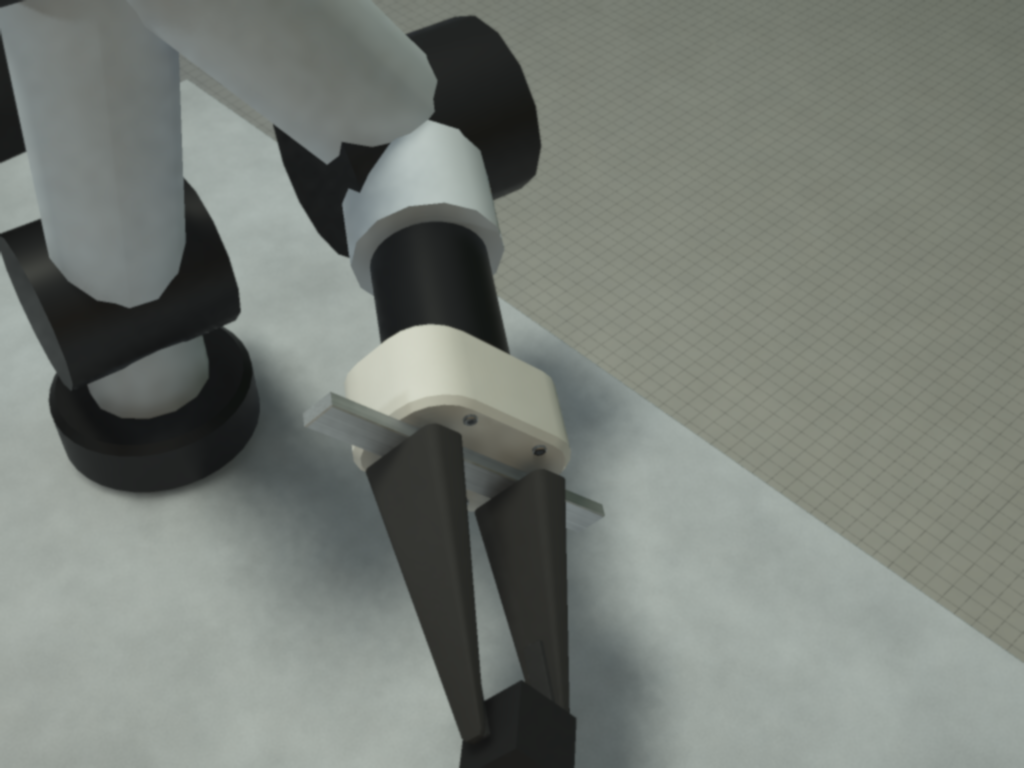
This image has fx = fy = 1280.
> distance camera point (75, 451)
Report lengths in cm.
about 63.5cm
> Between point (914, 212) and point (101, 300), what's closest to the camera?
point (101, 300)
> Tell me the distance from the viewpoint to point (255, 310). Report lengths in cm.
about 74.1cm
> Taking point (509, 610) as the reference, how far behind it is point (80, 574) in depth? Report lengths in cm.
about 18.0cm
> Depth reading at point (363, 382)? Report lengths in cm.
about 43.4cm
